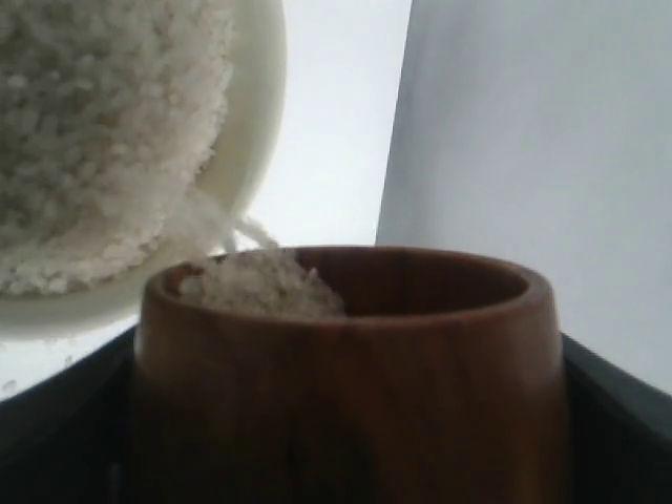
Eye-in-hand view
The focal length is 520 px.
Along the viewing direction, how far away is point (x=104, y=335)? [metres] 0.195 metres
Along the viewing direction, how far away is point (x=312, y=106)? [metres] 0.272 metres
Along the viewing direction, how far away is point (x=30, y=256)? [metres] 0.126 metres
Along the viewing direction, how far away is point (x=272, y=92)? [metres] 0.168 metres
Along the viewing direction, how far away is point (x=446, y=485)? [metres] 0.067 metres
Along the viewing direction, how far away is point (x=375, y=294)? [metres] 0.136 metres
